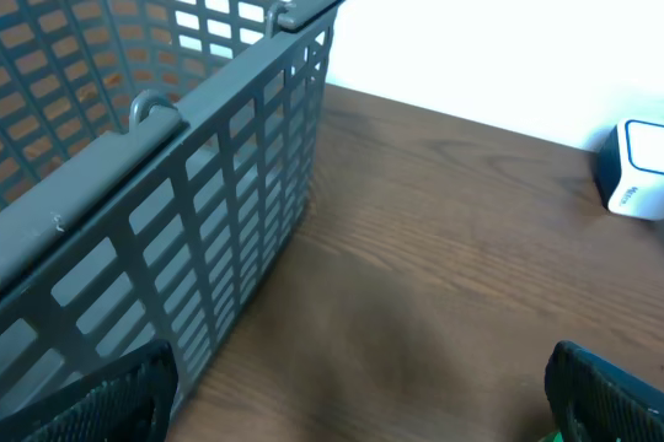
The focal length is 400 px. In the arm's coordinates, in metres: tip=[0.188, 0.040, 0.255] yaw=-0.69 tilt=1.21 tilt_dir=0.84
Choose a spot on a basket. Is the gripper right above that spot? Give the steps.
Basket: pixel (192, 145)
Where the gripper would land: below the image
Error right in the image: about -0.062 m
Error up in the image: about 0.082 m
Image right, in the arm's axes = (cos(yaw), sin(yaw)) = (cos(-0.69), sin(-0.69)) = (0.771, -0.637)
Image up, in the arm's axes = (-sin(yaw), cos(yaw)) = (0.637, 0.771)
Move = error right * image right + error up * image up = -0.062 * (0.771, -0.637) + 0.082 * (0.637, 0.771) = (0.004, 0.103) m
New position = tip + move = (0.188, 0.040) + (0.004, 0.103) = (0.192, 0.143) m
Distance to move = sqrt(0.004^2 + 0.103^2) = 0.103 m
Lined up (within 0.02 m)? 0.103 >= 0.02, so no
